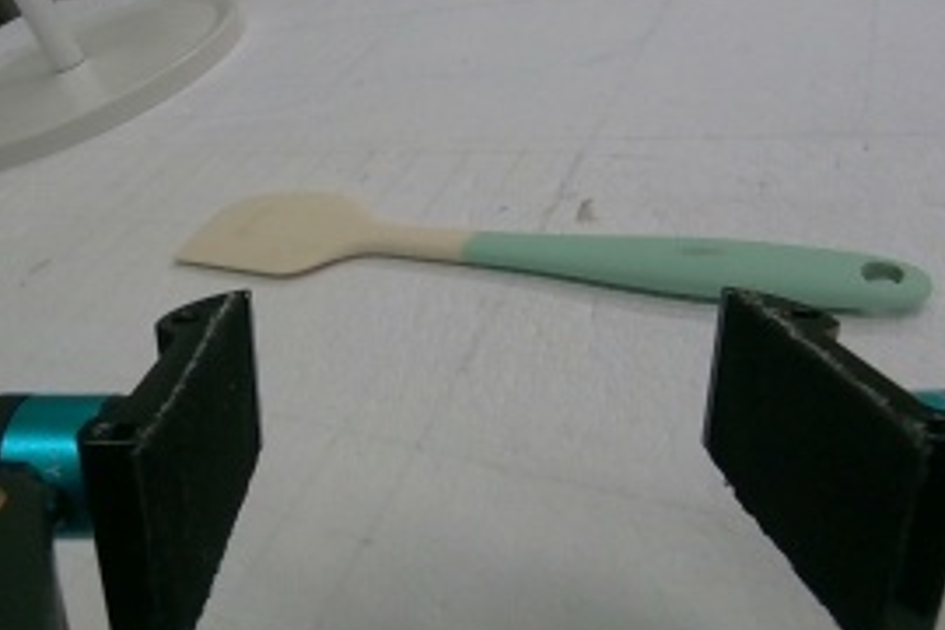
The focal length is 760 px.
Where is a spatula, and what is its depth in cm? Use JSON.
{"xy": [278, 236], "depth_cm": 24.5}
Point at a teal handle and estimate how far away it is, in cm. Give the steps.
Position in the image: (841, 281)
Edges: (463, 248), (927, 287)
Apparent size = √((927 − 463)² + (287 − 248)²) = 466 px
True size ≈ 10.5 cm
Depth = focal length × true size / apparent size = 760 × 10.5 / 466 = 17.1 cm
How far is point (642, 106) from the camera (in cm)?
24.6
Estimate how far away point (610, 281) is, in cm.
18.4
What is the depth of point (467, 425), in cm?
16.5
